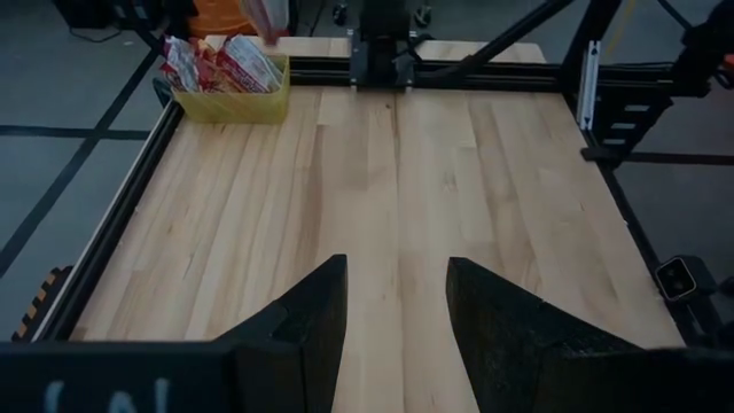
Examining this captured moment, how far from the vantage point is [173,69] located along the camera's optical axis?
0.600 meters

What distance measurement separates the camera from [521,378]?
0.067 metres

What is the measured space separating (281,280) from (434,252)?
0.205 meters

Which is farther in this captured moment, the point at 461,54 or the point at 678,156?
the point at 678,156

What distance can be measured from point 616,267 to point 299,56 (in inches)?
26.71

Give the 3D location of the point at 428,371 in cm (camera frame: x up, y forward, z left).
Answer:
(-17.8, 41.0, -6.5)

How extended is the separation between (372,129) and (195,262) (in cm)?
36.0

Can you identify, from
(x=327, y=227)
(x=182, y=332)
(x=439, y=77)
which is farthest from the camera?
(x=439, y=77)

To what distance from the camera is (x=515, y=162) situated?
620mm

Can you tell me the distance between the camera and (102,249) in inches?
18.86

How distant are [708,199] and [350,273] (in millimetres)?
2040

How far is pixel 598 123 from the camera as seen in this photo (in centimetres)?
78.3

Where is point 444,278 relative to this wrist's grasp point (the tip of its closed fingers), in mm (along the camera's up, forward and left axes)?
(-69, 372, -87)

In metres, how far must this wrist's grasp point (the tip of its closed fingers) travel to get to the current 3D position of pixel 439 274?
0.389

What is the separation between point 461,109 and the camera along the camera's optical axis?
701 millimetres

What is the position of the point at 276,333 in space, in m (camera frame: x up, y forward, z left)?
(-0.021, 0.062, 0.016)

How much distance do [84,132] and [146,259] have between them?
1.891 metres

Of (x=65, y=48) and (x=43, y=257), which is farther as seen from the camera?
(x=65, y=48)

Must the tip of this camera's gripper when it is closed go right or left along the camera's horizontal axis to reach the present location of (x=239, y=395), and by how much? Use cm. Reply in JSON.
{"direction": "left", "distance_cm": 2.3}

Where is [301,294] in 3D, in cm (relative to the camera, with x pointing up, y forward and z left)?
(-1.8, 7.8, 1.4)

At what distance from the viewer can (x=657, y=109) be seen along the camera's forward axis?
761 mm

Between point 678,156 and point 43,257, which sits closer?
point 43,257

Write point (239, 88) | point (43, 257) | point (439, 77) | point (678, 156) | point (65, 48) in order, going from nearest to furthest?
point (239, 88)
point (439, 77)
point (43, 257)
point (678, 156)
point (65, 48)

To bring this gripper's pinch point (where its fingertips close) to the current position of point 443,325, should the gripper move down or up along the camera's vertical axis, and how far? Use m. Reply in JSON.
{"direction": "down", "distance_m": 0.118}

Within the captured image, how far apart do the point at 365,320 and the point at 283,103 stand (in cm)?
41.0

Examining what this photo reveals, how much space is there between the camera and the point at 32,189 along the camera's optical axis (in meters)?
1.646

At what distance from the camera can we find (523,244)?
518 millimetres
